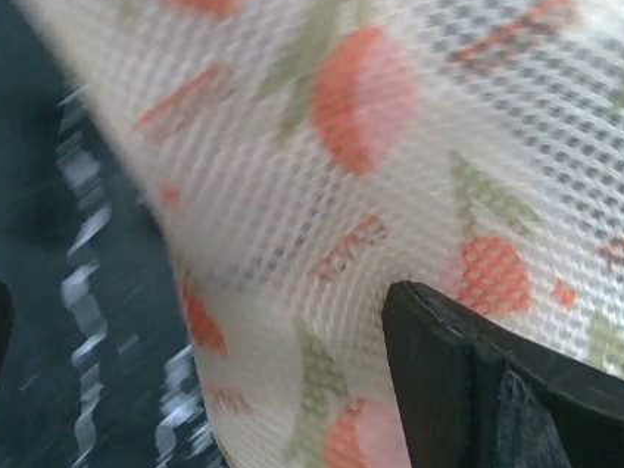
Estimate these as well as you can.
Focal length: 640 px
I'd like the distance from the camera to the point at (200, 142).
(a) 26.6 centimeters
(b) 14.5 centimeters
b
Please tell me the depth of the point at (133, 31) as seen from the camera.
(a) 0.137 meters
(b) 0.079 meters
a
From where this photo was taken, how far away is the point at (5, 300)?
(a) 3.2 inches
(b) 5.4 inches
b
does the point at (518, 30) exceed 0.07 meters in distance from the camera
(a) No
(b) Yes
b
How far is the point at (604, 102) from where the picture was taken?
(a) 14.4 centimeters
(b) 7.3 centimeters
a
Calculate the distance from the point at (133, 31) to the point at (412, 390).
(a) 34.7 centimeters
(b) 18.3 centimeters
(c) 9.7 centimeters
c
